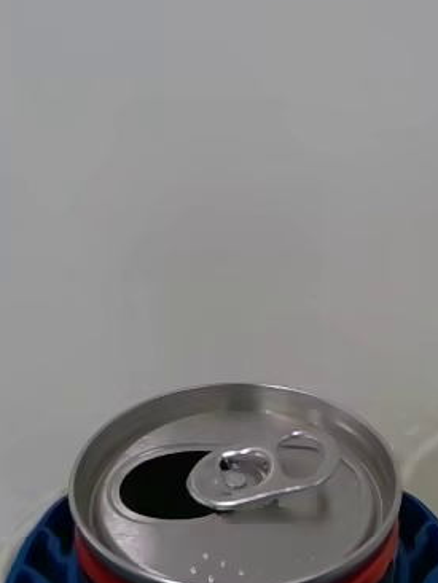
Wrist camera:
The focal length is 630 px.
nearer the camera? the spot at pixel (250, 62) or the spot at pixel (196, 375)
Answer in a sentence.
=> Between the spot at pixel (250, 62) and the spot at pixel (196, 375), the one that comes first in depth is the spot at pixel (250, 62).
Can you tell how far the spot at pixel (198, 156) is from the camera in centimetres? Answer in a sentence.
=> In camera coordinates, the spot at pixel (198, 156) has a depth of 42.8 cm.
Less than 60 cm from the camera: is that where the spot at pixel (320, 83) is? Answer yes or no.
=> Yes.
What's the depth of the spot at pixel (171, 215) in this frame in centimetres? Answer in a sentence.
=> Relative to the camera, the spot at pixel (171, 215) sits at a depth of 45.0 cm.
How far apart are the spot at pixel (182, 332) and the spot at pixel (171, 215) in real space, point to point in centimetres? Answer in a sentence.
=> Going straight from the spot at pixel (182, 332) to the spot at pixel (171, 215) covers 8.8 cm.
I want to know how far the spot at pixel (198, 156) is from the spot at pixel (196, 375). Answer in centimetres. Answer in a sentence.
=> Measured point to point, the spot at pixel (198, 156) and the spot at pixel (196, 375) are 16.3 cm apart.
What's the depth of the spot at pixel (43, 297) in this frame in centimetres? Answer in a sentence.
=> The camera is separated from the spot at pixel (43, 297) by 52.4 cm.
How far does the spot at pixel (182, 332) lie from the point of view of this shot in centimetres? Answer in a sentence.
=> The camera is separated from the spot at pixel (182, 332) by 47.3 cm.
